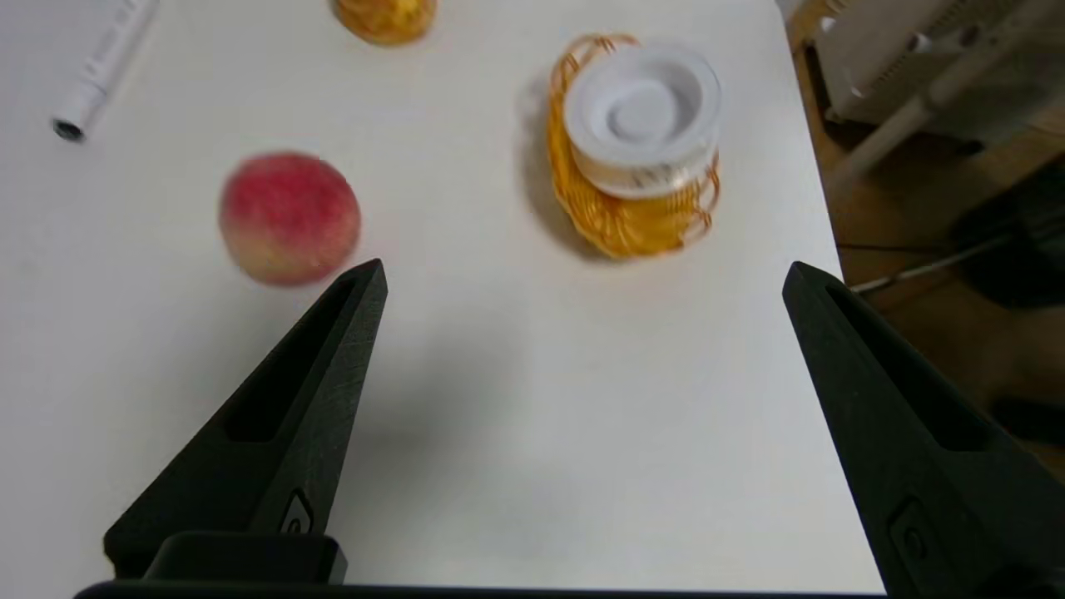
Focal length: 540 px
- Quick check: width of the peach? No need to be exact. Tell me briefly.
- About 7 cm, judging by the image.
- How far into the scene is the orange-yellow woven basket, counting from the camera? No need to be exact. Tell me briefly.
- Around 36 cm.
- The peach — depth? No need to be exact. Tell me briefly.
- Somewhere near 28 cm.
